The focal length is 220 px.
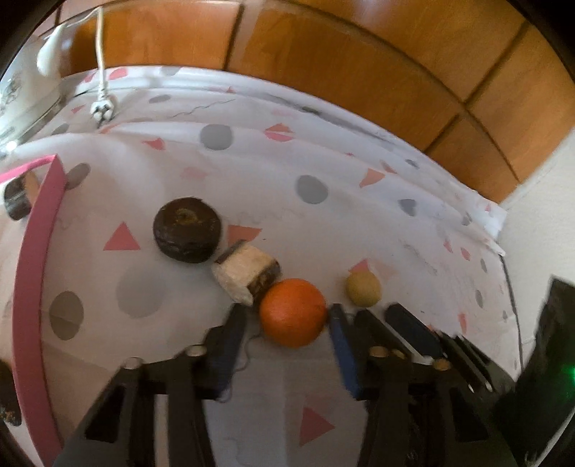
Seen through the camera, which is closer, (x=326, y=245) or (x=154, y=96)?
(x=326, y=245)

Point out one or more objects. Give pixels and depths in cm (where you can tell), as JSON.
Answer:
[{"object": "pink tray", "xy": [34, 259]}, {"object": "cut block", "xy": [246, 275], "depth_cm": 10.8}, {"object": "dark round fruit", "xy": [187, 230], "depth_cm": 11.6}, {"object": "orange", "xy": [293, 311], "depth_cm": 10.5}]

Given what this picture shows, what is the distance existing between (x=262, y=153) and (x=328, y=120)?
173mm

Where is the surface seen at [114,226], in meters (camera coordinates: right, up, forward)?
(-0.115, 0.016, 0.115)

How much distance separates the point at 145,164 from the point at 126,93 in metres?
0.187

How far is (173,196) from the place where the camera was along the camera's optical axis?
14.1cm

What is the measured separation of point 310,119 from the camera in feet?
0.820

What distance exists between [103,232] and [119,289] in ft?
0.142

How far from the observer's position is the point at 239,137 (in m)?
0.173

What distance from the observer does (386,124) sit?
30.1 centimetres

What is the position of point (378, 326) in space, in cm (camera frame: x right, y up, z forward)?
(6.0, -4.9, 12.7)

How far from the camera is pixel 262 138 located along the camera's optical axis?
17.7 cm

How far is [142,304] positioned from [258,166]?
0.470ft

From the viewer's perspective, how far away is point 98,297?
93 mm

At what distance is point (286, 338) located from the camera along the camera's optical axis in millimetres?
107

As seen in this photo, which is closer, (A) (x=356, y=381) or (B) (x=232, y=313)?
(A) (x=356, y=381)

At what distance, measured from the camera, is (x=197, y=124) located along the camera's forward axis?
0.164 m

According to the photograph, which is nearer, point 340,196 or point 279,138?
point 279,138
